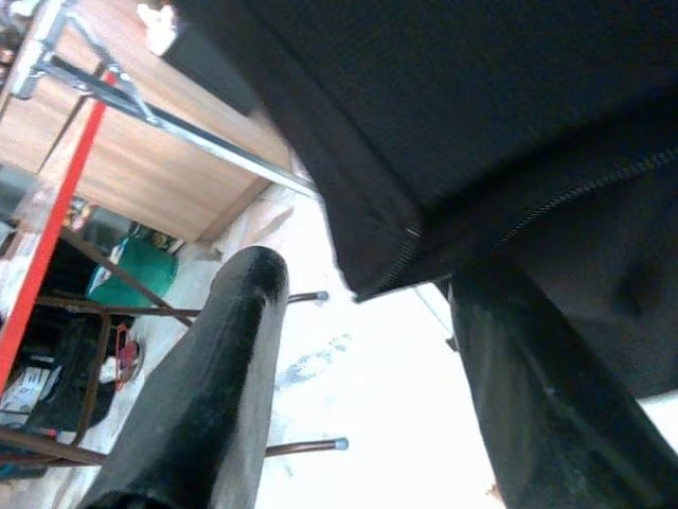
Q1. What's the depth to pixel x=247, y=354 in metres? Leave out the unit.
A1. 0.063

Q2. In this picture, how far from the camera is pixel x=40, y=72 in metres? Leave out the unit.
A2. 0.532

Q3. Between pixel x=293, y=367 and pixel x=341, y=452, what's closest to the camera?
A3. pixel x=341, y=452

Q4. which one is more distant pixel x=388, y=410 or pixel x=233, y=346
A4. pixel x=388, y=410

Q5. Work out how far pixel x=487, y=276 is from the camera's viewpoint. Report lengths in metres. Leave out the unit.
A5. 0.078

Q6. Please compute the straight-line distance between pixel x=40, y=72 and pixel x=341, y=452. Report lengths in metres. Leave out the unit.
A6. 0.861

